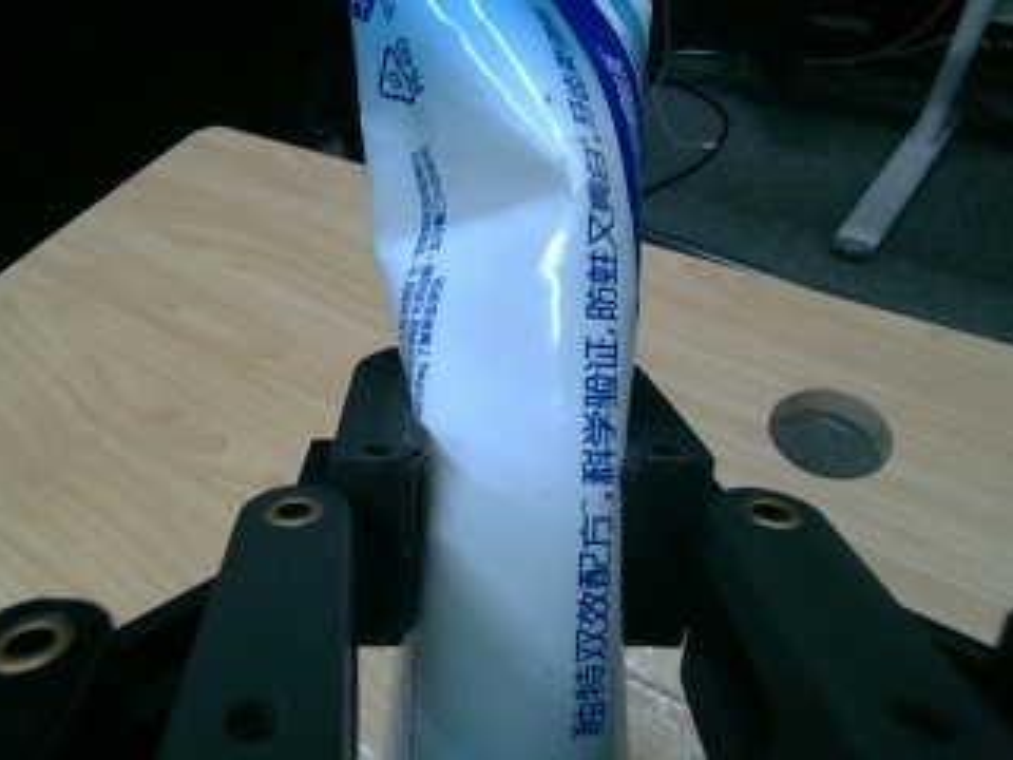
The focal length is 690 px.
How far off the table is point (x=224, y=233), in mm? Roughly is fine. 0 mm
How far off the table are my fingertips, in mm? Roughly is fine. 190 mm
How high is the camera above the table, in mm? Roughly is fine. 280 mm
